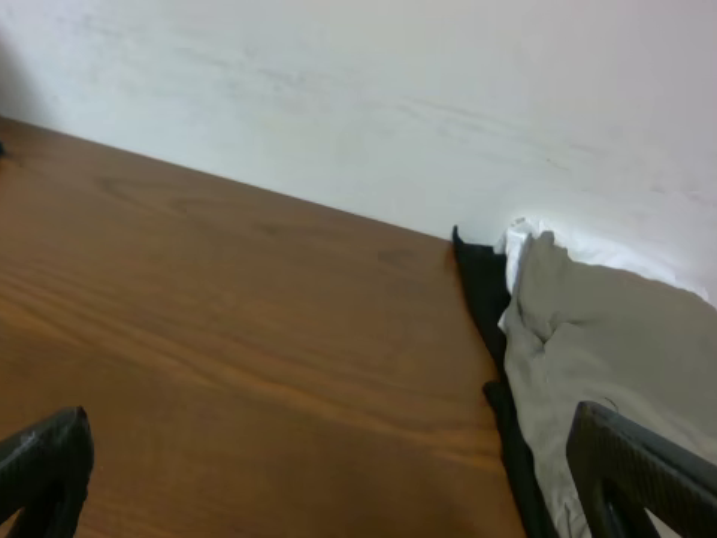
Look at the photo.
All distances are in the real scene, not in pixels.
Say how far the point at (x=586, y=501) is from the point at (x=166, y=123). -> 63.2cm
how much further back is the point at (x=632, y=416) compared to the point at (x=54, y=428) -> 26.0cm
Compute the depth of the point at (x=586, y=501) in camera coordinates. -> 9.0cm
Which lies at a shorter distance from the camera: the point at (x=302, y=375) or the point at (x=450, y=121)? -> The point at (x=302, y=375)
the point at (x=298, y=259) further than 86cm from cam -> Nope
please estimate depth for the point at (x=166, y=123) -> 60.4cm
